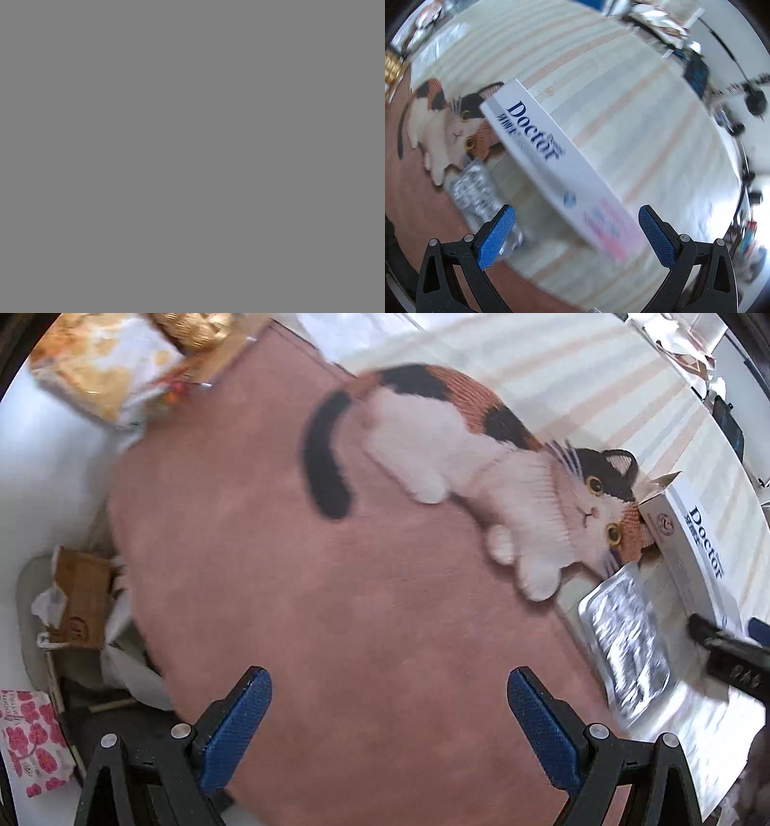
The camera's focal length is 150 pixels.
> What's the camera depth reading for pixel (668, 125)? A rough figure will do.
7 in.
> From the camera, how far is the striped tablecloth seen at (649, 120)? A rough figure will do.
7 in.
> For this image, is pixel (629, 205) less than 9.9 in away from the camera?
Yes.
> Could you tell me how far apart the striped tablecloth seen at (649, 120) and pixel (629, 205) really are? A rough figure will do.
5 in.
